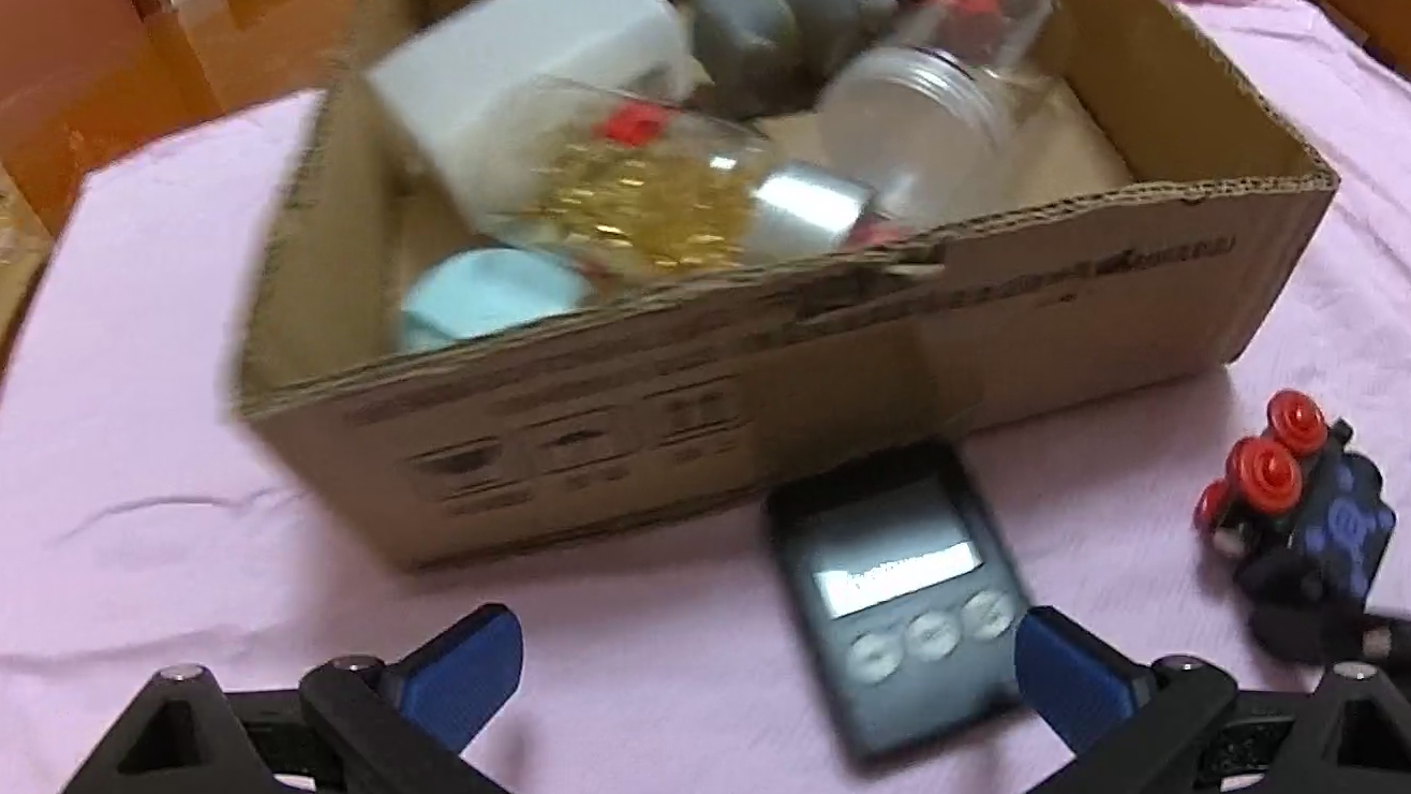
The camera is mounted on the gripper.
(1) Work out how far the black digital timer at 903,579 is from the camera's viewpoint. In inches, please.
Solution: 7.0 inches.
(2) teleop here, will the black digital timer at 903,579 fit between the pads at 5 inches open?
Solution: Yes.
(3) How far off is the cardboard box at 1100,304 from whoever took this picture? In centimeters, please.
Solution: 16.6 centimeters.
